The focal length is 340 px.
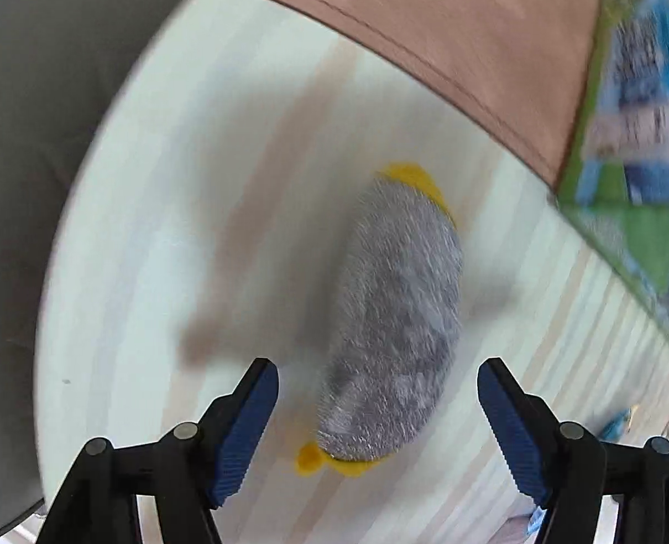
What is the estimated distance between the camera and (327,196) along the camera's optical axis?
12.6cm

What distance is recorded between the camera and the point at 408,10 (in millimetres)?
116

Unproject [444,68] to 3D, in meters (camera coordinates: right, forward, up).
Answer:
(0.046, 0.124, 0.090)

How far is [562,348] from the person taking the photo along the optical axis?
17.1 centimetres

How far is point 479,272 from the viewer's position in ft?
0.479

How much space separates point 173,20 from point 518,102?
16.3cm

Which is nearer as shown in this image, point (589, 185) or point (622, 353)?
point (589, 185)

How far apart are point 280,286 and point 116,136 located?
0.089m

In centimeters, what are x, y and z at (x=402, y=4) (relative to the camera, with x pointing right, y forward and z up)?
(2.6, 11.5, 11.9)

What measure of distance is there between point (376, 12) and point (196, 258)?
125 millimetres

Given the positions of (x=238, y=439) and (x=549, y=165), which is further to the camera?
(x=549, y=165)

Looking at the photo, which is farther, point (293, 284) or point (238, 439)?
point (293, 284)

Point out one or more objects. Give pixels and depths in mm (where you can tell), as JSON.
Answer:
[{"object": "blue-and-green milk carton box", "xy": [667, 171]}, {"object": "brown mat", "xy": [429, 0], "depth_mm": 116}, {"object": "silver-and-yellow scouring sponge", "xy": [393, 321]}, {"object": "grey chair", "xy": [25, 128]}]

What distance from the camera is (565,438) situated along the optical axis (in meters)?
0.056

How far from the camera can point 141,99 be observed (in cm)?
10.3

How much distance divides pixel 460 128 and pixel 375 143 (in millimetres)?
41

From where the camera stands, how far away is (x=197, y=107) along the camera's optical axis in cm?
10.8

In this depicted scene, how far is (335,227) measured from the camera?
0.423ft
